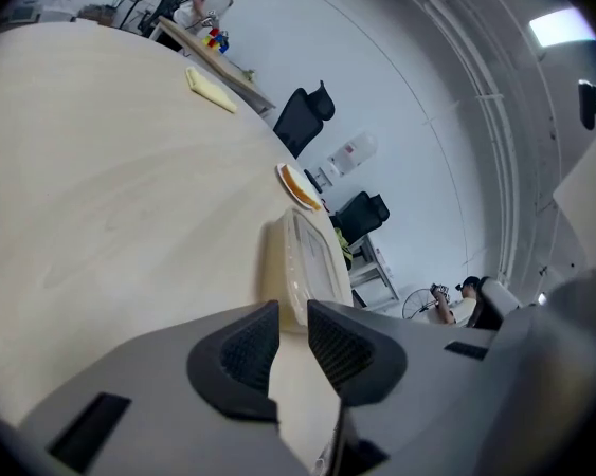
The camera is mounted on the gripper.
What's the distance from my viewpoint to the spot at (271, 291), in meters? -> Roughly 0.158 meters.
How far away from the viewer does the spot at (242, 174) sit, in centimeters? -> Roughly 24.0 centimeters.
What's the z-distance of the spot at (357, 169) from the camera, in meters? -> Roughly 1.605 meters.
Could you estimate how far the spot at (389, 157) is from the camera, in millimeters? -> Roughly 1487 millimeters.
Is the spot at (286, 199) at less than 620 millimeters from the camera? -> Yes.
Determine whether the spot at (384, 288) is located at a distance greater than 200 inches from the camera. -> No.
